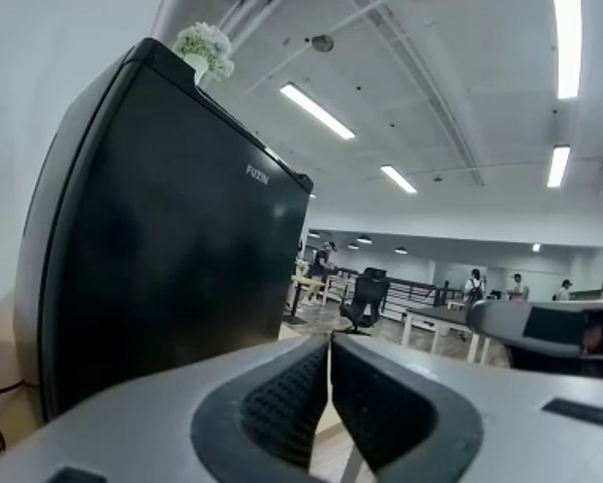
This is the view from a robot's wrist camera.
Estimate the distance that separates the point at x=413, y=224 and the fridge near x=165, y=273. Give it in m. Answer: 5.62
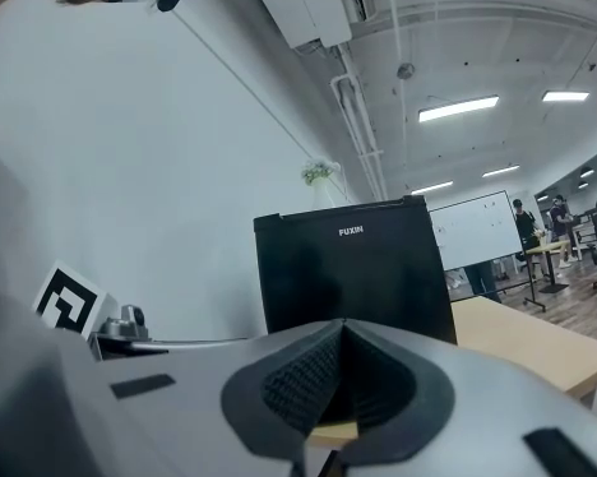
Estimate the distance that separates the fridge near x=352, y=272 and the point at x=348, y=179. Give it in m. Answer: 3.56
